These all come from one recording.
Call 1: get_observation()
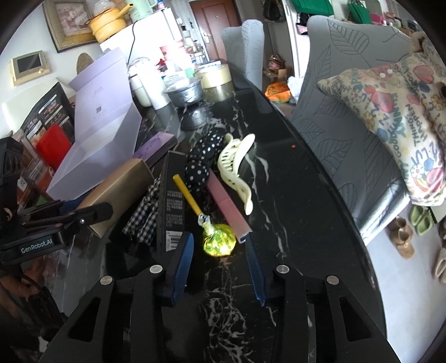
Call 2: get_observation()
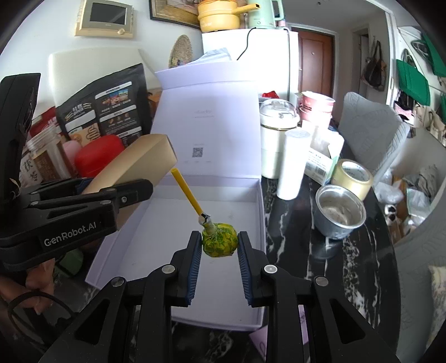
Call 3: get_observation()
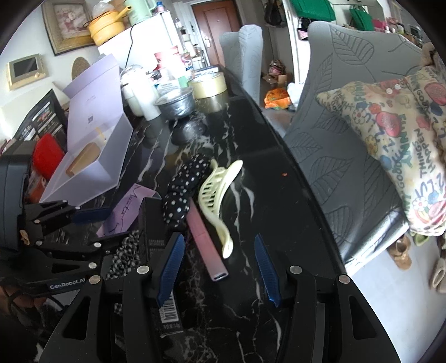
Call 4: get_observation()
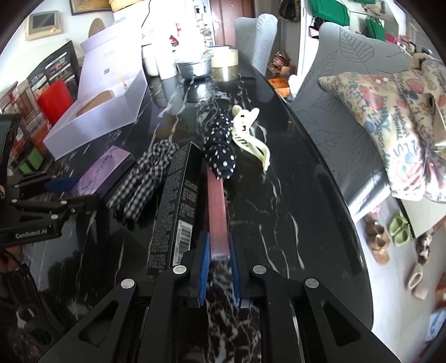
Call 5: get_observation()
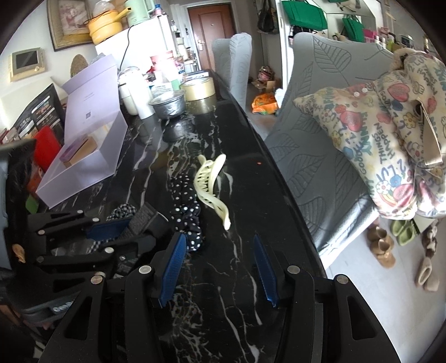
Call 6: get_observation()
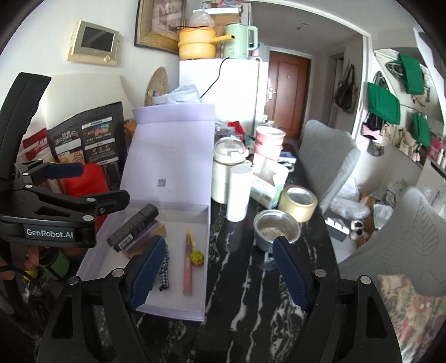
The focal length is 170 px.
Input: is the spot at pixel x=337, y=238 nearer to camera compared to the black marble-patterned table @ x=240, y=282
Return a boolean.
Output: False
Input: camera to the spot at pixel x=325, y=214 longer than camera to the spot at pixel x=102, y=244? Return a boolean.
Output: True
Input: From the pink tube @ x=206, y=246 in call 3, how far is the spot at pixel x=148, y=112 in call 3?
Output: They're about 15.7 inches apart.
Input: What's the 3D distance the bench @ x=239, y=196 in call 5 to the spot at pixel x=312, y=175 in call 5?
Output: Roughly 8.4 inches in a straight line.
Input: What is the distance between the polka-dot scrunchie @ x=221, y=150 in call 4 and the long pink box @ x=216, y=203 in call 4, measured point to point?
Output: roughly 1.9 inches
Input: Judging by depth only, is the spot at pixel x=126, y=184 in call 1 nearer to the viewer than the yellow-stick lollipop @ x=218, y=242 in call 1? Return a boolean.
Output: False
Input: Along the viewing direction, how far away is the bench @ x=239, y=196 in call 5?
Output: Looks like 7.7 inches.
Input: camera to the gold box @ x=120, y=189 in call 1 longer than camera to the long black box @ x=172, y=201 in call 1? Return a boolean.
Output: True
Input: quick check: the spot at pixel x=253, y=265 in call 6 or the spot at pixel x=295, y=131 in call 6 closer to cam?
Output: That's the spot at pixel x=253, y=265 in call 6.
